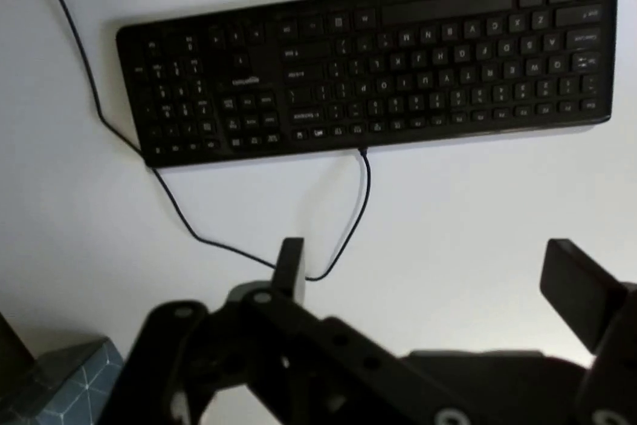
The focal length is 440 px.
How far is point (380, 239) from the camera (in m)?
0.489
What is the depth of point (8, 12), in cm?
43.9
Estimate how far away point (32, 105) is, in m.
0.470
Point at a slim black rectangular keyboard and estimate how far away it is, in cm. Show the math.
Location: (365, 68)
Edge pixels: (128, 92), (614, 43)
Apparent size = sqrt((614 - 128)**2 + (92 - 43)**2) = 488 px
Physical size ~ 44.6 cm
Distance = focal length * physical size / apparent size = 440 * 44.6 / 488 = 40.2 cm
